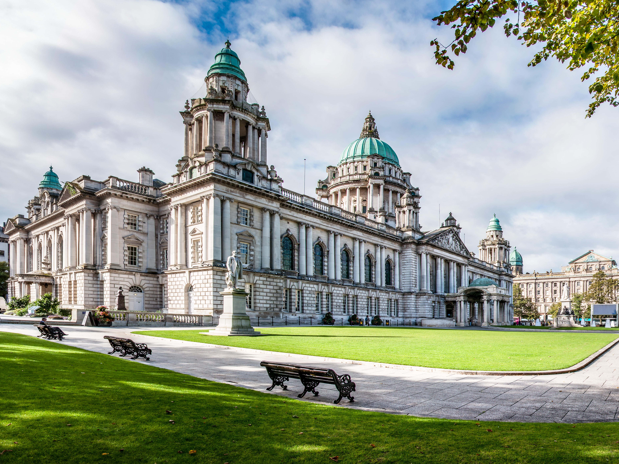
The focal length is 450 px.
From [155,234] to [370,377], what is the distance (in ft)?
132

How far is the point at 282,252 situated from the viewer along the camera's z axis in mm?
50680

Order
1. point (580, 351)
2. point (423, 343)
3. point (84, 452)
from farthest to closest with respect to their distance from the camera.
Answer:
1. point (423, 343)
2. point (580, 351)
3. point (84, 452)

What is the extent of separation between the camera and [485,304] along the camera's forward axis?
7435 cm

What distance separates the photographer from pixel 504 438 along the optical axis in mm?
6970

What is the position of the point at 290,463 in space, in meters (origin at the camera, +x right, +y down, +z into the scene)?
(-0.25, 2.98, 5.75)

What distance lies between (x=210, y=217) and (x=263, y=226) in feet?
22.3

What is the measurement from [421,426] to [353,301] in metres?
53.5

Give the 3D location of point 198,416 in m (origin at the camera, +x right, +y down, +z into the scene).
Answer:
(-1.89, 3.15, 7.60)

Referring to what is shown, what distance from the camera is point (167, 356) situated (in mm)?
16735

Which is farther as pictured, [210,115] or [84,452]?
[210,115]

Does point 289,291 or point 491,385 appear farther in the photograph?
point 289,291

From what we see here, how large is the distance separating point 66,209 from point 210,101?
21.2 meters

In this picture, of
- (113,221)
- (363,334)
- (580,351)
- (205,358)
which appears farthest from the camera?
(113,221)

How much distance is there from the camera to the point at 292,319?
48090 millimetres

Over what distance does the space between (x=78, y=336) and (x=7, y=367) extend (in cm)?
1536

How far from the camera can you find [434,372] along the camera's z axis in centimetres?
1412

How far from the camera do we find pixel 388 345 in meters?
22.5

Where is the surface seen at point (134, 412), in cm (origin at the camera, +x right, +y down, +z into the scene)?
(-297, 306, 750)

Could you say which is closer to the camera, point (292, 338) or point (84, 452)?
point (84, 452)

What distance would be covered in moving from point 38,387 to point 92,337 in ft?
54.7

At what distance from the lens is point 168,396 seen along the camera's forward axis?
891 centimetres

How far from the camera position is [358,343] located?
23746mm
